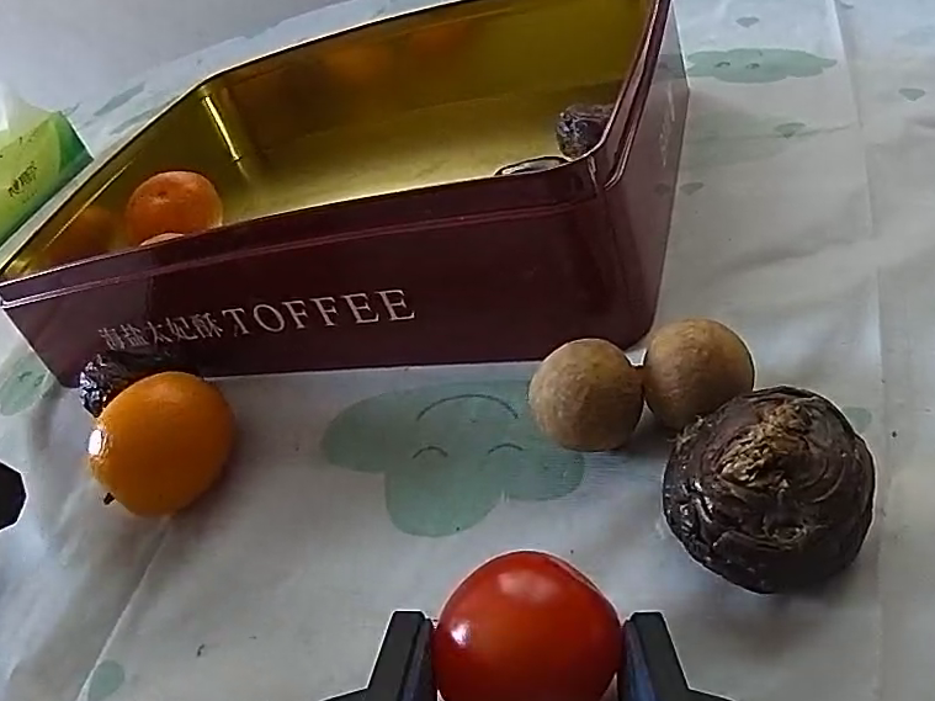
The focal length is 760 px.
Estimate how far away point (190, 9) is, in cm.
75.8
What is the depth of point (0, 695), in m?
0.158
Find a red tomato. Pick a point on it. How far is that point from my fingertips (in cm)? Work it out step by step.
Where the fingertips would meet: pixel (533, 654), depth ≈ 12.9 cm
Red tomato: pixel (527, 644), depth ≈ 10.6 cm
Ahead = object depth − fingertip depth = 10.6 − 12.9 = -2.3 cm
Right of the fingertips ≈ -0.1 cm
Down from the fingertips ≈ -0.8 cm
Total distance = √(ahead² + right² + down²) = √((-2.3)² + (-0.1)² + (-0.8)²) = 2.4 cm
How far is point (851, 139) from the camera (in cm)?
22.3
